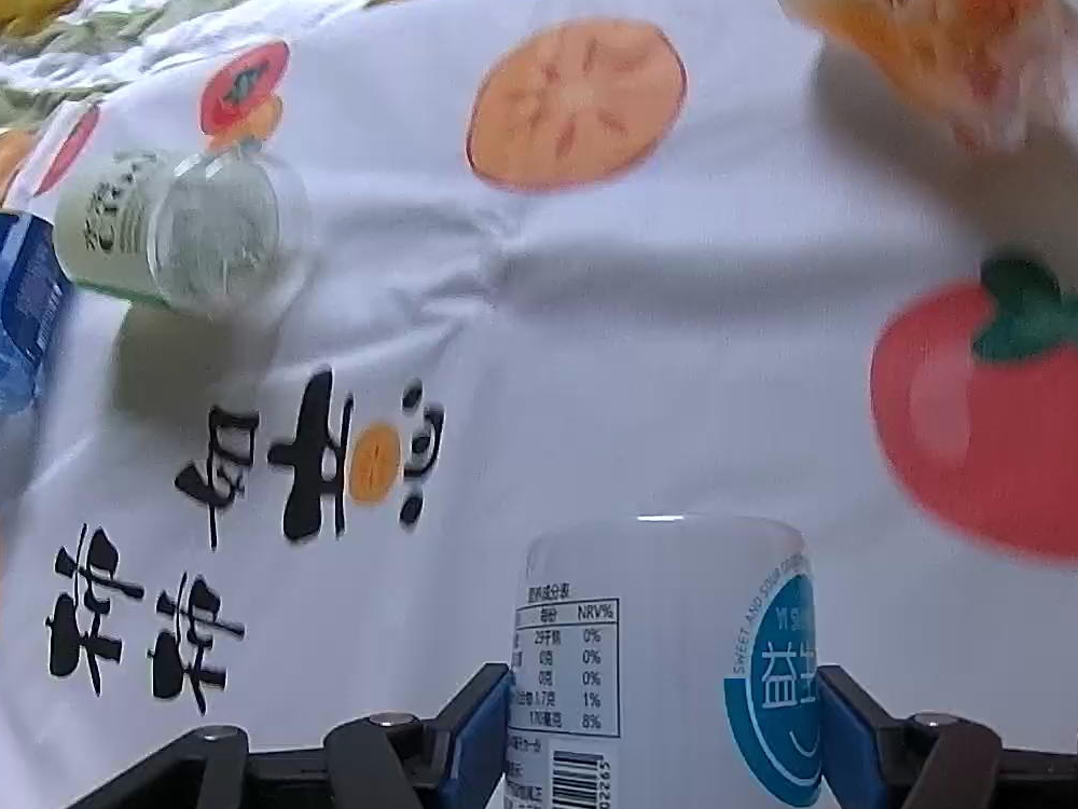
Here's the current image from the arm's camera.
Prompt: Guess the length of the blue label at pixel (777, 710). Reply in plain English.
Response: About 1 inch.

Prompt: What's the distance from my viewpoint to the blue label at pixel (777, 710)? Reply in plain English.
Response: About 5 inches.

